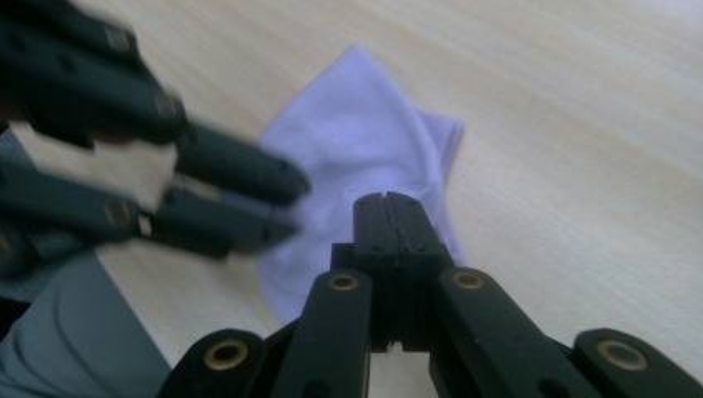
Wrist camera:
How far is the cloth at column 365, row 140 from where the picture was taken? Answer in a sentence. That's 15.1 cm.
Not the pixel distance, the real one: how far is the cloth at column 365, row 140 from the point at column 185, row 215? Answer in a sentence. I'd say 7.8 cm.
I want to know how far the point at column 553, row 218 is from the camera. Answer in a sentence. I'd say 13.3 cm.
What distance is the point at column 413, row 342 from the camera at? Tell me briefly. Roughly 7.4 cm from the viewpoint.
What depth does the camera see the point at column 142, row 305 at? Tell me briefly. Roughly 17.1 cm from the viewpoint.
